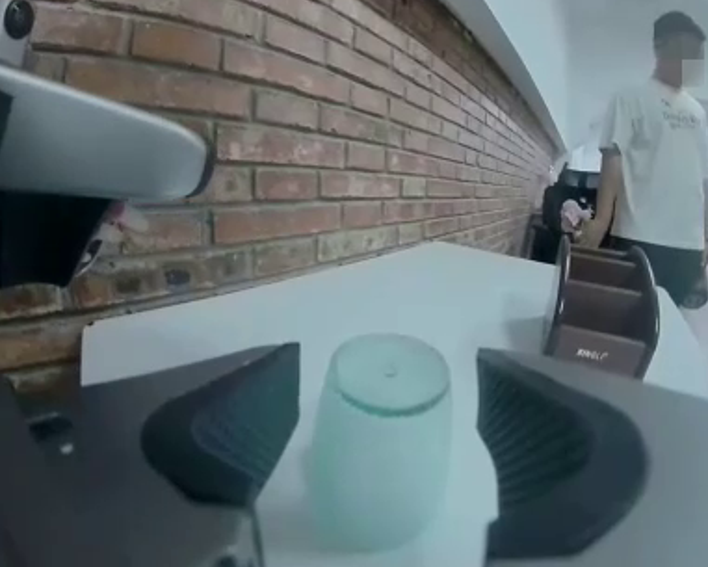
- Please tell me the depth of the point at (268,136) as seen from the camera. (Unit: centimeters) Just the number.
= 37.1
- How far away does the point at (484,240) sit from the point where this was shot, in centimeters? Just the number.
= 110.3
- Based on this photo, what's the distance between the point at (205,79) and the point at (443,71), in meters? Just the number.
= 0.635
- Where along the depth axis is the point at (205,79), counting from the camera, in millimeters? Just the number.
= 281
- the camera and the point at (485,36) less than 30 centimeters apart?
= no
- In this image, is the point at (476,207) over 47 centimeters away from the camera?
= yes
